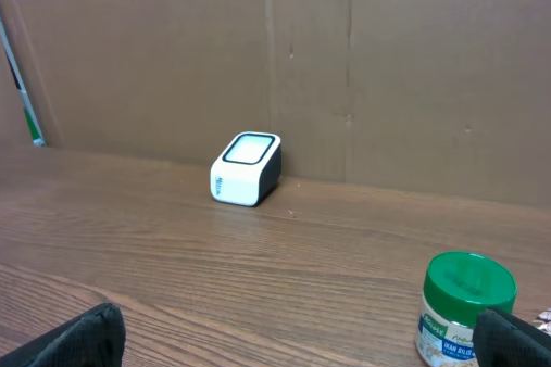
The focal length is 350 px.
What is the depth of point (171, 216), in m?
0.54
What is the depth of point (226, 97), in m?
0.67
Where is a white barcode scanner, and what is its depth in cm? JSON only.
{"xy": [247, 167], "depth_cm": 55.0}
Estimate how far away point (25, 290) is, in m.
0.39
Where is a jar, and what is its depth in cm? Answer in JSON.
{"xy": [468, 282], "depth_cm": 26.2}
